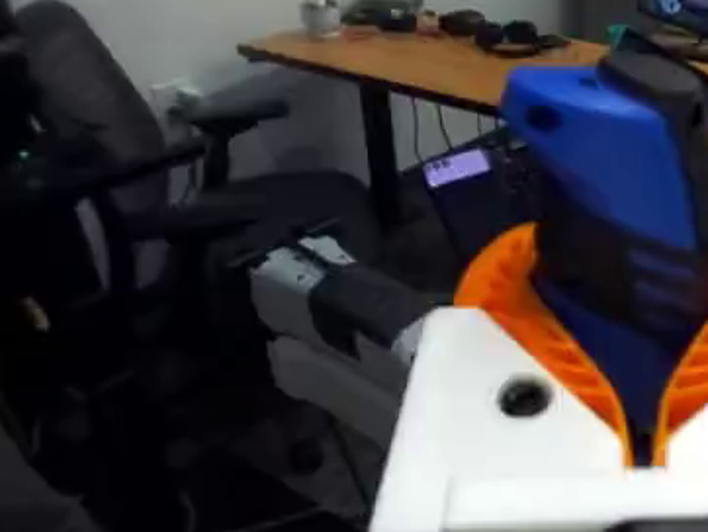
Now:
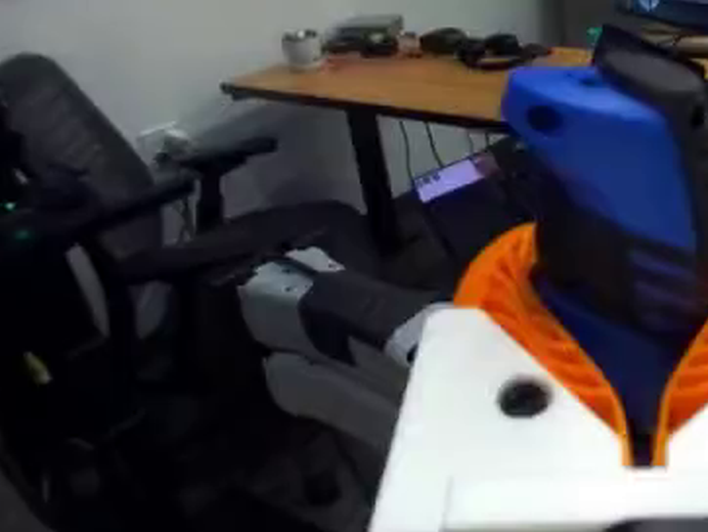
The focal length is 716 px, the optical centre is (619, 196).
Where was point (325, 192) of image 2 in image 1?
[332, 162]
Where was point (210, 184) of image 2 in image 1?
[219, 146]
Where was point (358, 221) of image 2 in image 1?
[362, 196]
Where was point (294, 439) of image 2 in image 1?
[280, 404]
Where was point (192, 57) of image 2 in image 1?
[212, 16]
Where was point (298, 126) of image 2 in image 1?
[310, 93]
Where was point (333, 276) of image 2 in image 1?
[344, 269]
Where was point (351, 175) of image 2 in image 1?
[358, 147]
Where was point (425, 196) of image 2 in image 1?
[432, 181]
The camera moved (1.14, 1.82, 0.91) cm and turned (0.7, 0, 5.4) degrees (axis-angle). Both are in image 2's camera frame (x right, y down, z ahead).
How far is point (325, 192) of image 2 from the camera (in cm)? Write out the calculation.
Match in image 1: (332, 162)
Lens distortion: small
Corrected for the turn = (332, 162) rotated by (-0.7, 0, -5.4) degrees = (331, 198)
Parallax in x = 331 − 325 = 6 px, too small to triangulate
Estimated depth ≈ 265.4 cm
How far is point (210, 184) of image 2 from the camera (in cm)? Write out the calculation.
Match in image 1: (219, 146)
Lens distortion: small
Corrected for the turn = (219, 146) rotated by (-0.7, 0, -5.4) degrees = (217, 193)
Parallax in y = 193 − 184 = 9 px, too small to triangulate
Estimated depth ≈ 186.1 cm
